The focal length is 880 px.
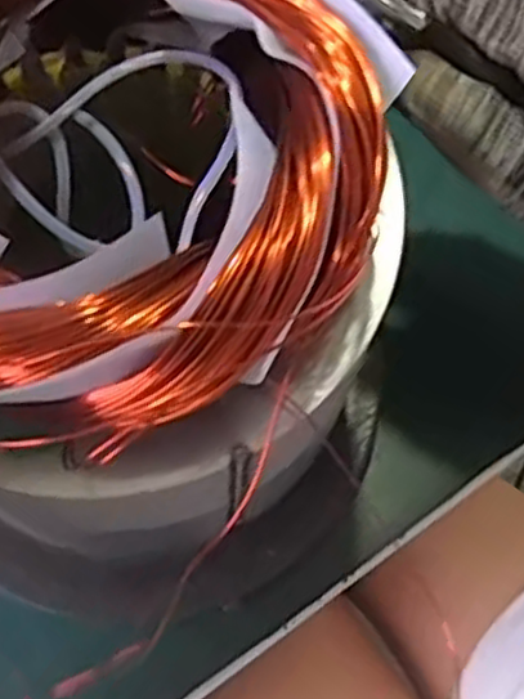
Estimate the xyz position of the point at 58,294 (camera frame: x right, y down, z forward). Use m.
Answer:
(-0.041, -0.011, 0.172)

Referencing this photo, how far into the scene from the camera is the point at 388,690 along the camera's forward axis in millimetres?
545

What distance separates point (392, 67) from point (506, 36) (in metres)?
0.060

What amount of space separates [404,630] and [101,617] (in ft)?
0.910

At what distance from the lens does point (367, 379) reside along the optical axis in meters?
0.358

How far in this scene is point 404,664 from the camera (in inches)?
21.62

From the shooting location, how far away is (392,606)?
1.829 feet

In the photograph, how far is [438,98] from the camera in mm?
249

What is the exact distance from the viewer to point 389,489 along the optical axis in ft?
1.172

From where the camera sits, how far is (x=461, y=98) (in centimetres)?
24.8

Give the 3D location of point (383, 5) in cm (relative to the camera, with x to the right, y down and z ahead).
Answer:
(3.5, -10.0, 25.3)

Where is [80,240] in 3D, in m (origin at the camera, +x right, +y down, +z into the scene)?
(-0.045, -0.027, 0.214)

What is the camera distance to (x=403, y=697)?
1.783 feet

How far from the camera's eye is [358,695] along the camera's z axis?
1.787 ft
